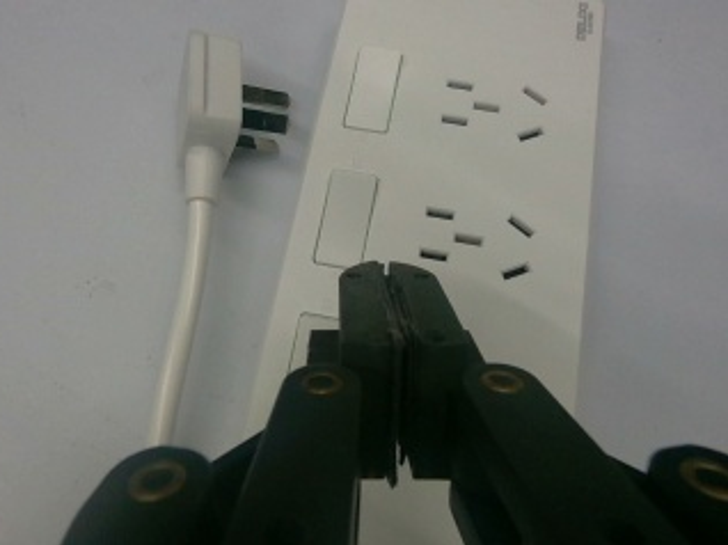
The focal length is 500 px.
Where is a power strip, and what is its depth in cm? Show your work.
Location: (449, 175)
Edge pixels: (298, 207), (588, 228)
Size in pixels = sqrt((588 - 298)**2 + (228 - 207)**2) = 291 px
True size ~ 8.3 cm
Depth = focal length * true size / size in pixels = 500 * 8.3 / 291 = 14.3 cm
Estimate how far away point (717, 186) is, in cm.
16.6
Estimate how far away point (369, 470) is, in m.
0.074
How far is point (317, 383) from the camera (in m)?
0.068
